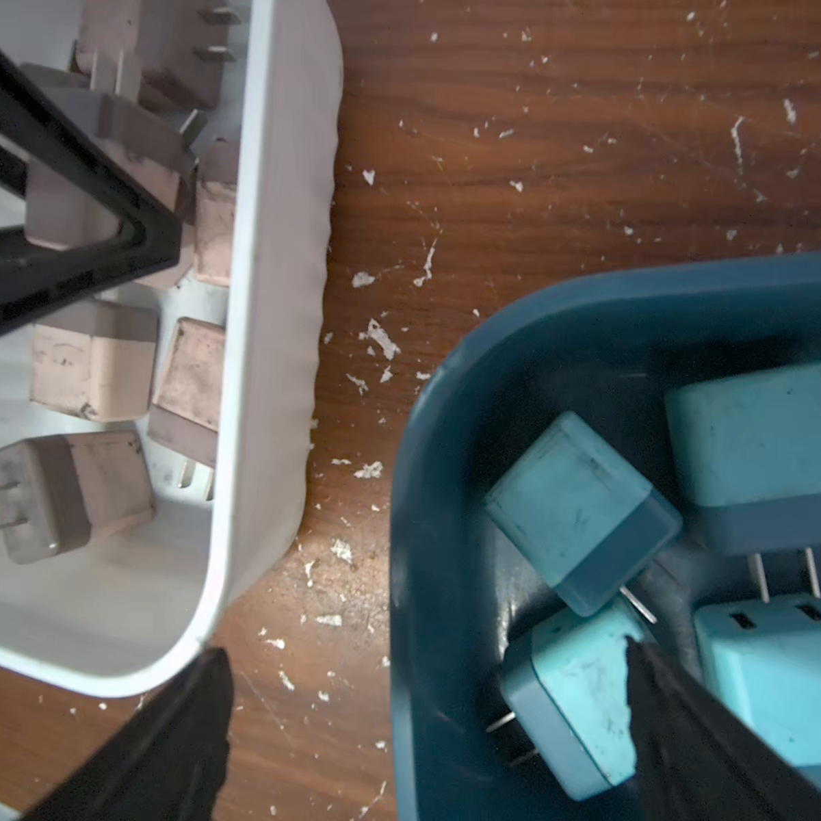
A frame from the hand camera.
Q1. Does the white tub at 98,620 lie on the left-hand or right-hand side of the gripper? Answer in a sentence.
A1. With the gripper as reference, the white tub at 98,620 sits to the left.

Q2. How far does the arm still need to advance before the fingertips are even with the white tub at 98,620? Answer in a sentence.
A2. The forward offset of the white tub at 98,620 from the gripper's fingertips along the approach axis is 0.052 meters.

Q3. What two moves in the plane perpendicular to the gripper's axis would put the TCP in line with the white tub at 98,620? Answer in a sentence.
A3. The in-plane displacement from the gripper axis to the white tub at 98,620 amounts to 0.113 meters to the left and 0.046 meters down.

